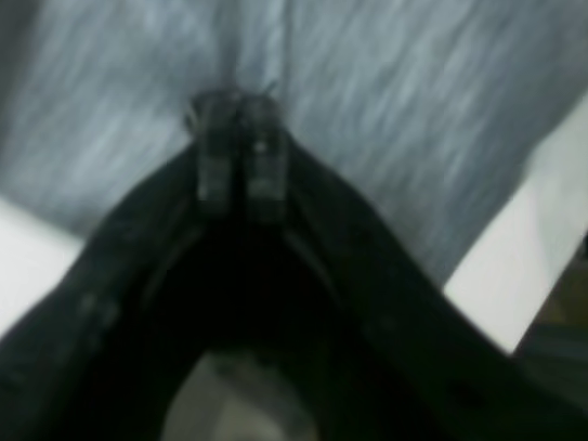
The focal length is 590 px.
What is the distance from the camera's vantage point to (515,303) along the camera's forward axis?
15.3 centimetres

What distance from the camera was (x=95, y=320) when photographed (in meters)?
0.07

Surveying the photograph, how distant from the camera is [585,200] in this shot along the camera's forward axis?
16.5 cm

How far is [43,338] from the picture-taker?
0.07 metres

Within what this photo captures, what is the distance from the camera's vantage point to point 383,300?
72mm

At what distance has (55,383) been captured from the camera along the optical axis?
6.0 cm

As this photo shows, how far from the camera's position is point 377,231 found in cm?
8.3
